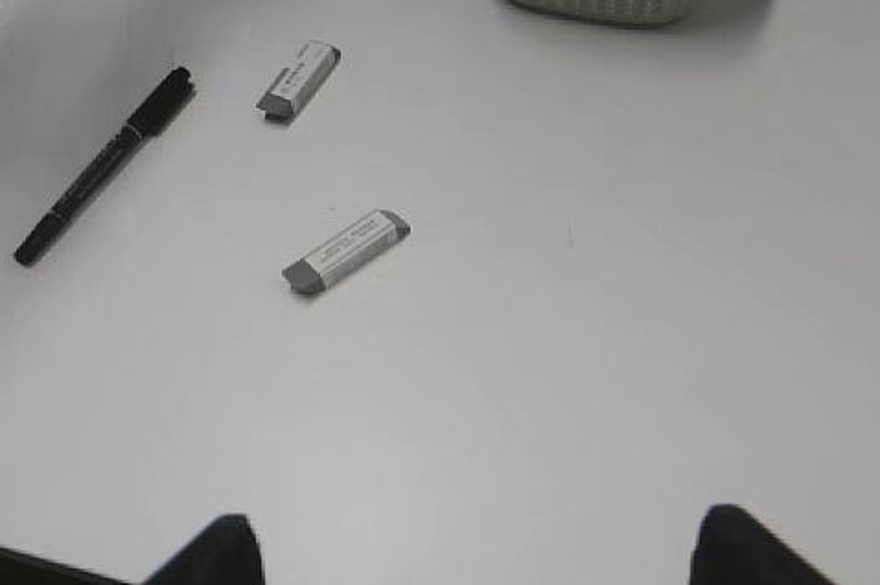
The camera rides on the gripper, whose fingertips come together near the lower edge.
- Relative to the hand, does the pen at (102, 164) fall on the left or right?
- Left
